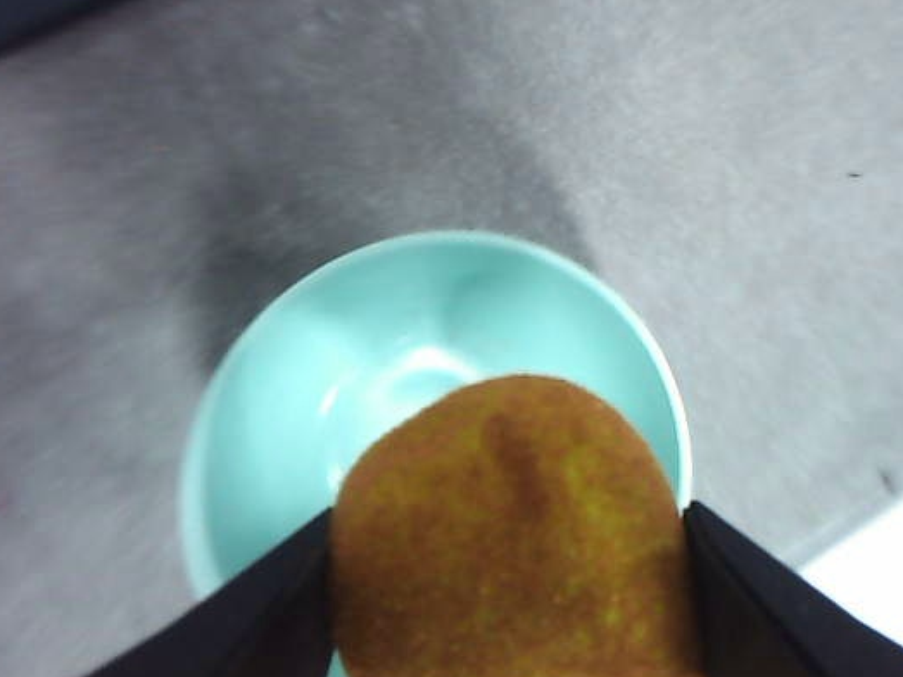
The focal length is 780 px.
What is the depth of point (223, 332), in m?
0.227
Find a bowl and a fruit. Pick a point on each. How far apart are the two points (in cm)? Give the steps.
Bowl: pixel (413, 316), depth: about 21.8 cm
Fruit: pixel (513, 598), depth: about 10.2 cm
Difference across the image: about 4.9 cm
Depth difference = 21.8 - 10.2 = 11.6 cm
Distance = sqrt(difference across the image^2 + depth difference^2) = sqrt(4.9^2 + 11.6^2) = 12.6 cm
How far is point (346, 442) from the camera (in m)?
0.233
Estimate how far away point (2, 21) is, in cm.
20.7
